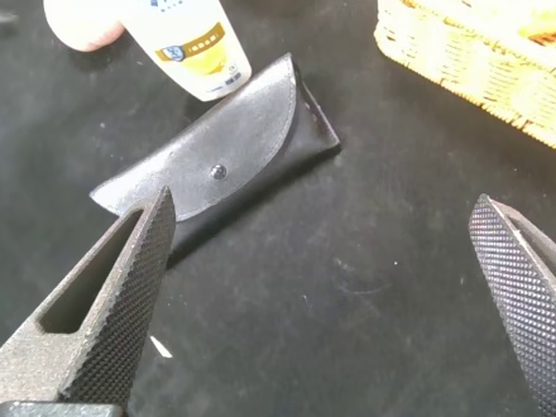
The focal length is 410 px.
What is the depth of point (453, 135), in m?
0.276
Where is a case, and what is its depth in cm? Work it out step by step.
Location: (224, 153)
Edge pixels: (190, 125), (242, 199)
Span in pixels = sqrt((242 - 190)**2 + (199 - 125)**2) = 90 px
Real span ~ 6.0 cm
Depth = focal length * real span / span in pixels = 410 * 6.0 / 90 = 27.3 cm
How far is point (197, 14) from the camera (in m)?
0.253
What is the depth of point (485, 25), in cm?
21.8
